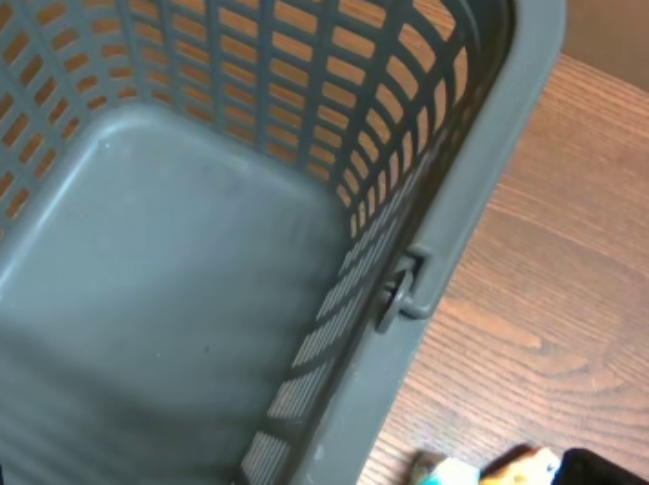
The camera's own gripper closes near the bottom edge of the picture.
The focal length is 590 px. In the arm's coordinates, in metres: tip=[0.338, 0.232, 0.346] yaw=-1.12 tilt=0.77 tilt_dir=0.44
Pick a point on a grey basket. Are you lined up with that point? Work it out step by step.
Grey basket: at (95, 166)
Going straight down, the gripper lands at: (258, 460)
Error right in the image: about -0.132 m
Error up in the image: about 0.217 m
Image right, in the arm's axes = (cos(yaw), sin(yaw)) = (cos(-1.12), sin(-1.12)) = (0.436, -0.900)
Image up, in the arm's axes = (-sin(yaw), cos(yaw)) = (0.900, 0.436)
Move = error right * image right + error up * image up = -0.132 * (0.436, -0.900) + 0.217 * (0.900, 0.436) = (0.138, 0.213) m
New position = tip + move = (0.338, 0.232) + (0.138, 0.213) = (0.476, 0.445) m
Length of the move = sqrt(0.138^2 + 0.213^2) = 0.254 m
Lined up (within 0.02 m)? 0.254 >= 0.02, so no
